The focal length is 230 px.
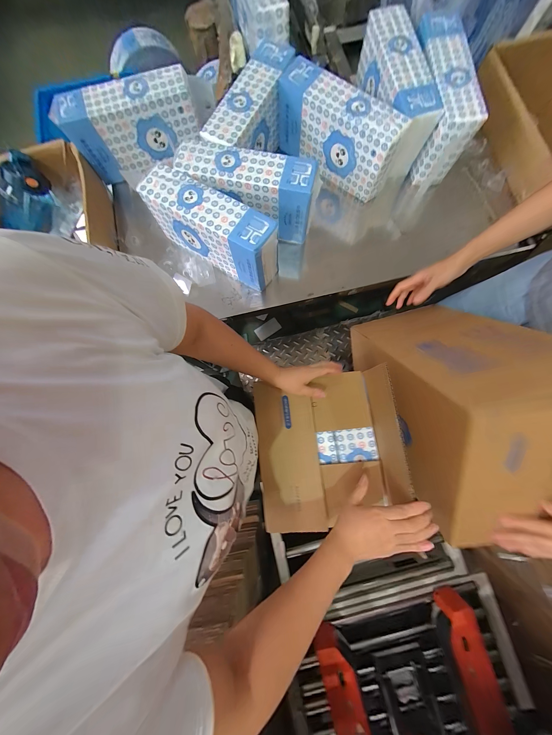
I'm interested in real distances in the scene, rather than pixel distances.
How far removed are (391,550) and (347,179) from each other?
87.7cm

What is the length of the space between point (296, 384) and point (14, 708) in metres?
0.445

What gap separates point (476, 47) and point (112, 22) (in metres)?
2.040

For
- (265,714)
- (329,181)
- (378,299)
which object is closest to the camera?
(265,714)

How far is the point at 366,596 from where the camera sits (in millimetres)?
748

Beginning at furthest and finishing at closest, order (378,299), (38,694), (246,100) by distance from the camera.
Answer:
(378,299)
(246,100)
(38,694)

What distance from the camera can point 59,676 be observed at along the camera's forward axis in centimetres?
13.8

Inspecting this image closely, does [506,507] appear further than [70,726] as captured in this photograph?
Yes

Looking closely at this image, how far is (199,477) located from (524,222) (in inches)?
27.90

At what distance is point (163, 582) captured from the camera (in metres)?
0.187

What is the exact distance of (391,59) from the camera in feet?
1.883

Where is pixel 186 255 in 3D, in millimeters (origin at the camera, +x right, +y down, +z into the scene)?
(-243, -304, 630)

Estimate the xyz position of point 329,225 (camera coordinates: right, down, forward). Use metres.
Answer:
(0.180, -0.477, 0.782)

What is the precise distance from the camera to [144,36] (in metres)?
1.183

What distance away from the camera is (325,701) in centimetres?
69.6

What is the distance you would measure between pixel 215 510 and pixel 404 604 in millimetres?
921

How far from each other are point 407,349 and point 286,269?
0.456m

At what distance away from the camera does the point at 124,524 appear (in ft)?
0.566

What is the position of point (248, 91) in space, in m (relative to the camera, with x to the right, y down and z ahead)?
(-0.064, -0.651, 0.549)

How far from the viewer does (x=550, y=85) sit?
2.522 feet

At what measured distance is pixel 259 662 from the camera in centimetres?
27.4

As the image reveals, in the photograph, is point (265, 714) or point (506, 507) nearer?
point (265, 714)

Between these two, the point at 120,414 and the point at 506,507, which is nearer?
the point at 120,414
